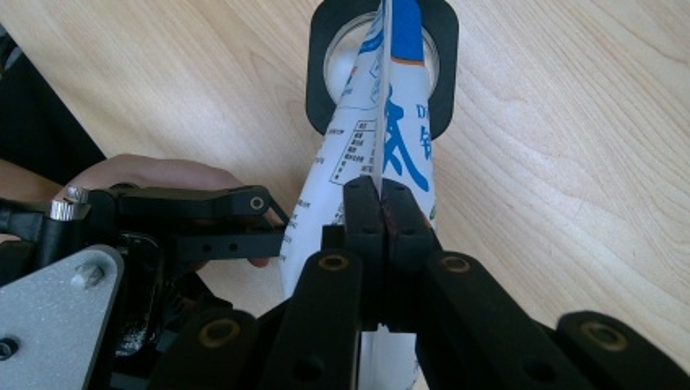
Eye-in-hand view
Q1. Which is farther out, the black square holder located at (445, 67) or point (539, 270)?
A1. Point (539, 270) is farther.

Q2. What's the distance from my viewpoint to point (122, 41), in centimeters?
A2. It's roughly 27.1 centimeters from the lens.

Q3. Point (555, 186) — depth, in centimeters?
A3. About 24.7 centimeters.

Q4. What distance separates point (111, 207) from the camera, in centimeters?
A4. Approximately 12.7 centimeters.

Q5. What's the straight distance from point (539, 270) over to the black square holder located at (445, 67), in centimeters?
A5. 16.6 centimeters or so.

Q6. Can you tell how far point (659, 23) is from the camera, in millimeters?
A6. That's 238 millimeters.

